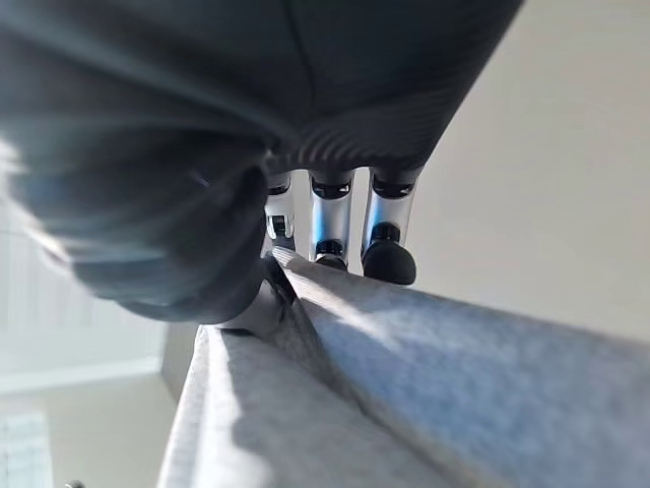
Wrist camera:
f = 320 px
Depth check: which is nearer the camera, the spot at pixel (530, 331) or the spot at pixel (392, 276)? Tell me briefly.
Closer: the spot at pixel (530, 331)
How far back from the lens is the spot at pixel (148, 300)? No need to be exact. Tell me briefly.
8 cm from the camera.
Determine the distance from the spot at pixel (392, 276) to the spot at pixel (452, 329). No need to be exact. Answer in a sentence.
It's about 7 cm.
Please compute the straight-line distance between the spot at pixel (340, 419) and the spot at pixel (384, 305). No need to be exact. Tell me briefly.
Roughly 3 cm in a straight line.
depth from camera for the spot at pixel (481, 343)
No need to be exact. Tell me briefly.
About 7 cm from the camera.
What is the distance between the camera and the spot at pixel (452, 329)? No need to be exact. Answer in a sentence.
That's 7 cm.
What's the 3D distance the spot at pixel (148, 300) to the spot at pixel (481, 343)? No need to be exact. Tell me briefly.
Approximately 8 cm.
